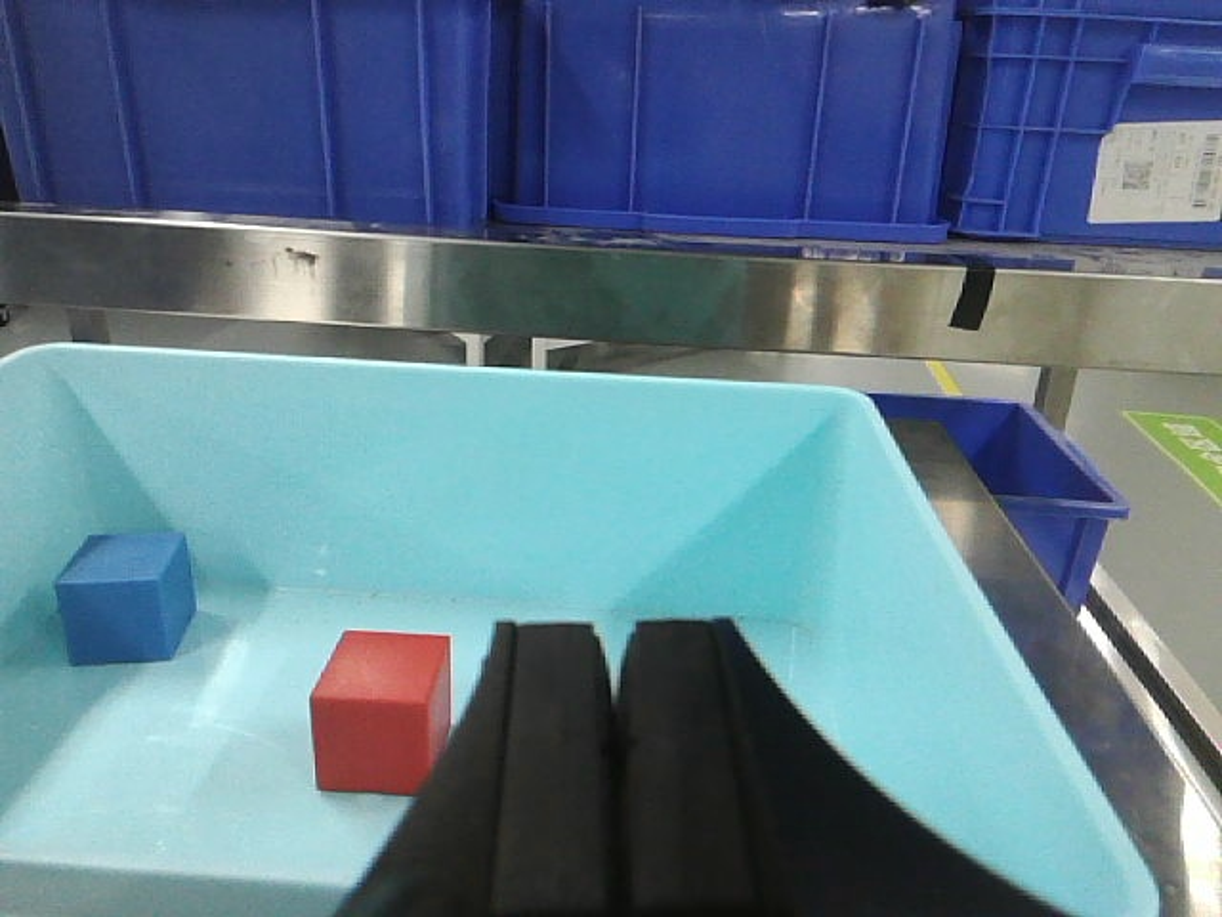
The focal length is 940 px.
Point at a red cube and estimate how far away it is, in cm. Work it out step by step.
Location: (379, 698)
Opposite edges: (375, 792), (384, 632)
Span in pixels = √((384 − 375)² + (792 − 632)²) = 160 px
Physical span ≈ 4.7 cm
Distance from the camera = focal length × physical span ÷ span in pixels = 940 × 4.7 ÷ 160 = 27.6 cm
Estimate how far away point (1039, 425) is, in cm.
130.1
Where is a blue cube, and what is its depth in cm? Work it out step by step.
Location: (125, 591)
Opposite edges: (122, 534), (130, 661)
Span in pixels = √((130 − 122)² + (661 − 534)²) = 127 px
Physical span ≈ 4.6 cm
Distance from the camera = focal length × physical span ÷ span in pixels = 940 × 4.6 ÷ 127 = 34.0 cm
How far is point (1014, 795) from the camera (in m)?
0.191
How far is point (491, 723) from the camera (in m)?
0.091
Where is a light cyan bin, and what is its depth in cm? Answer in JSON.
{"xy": [340, 495], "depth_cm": 37.2}
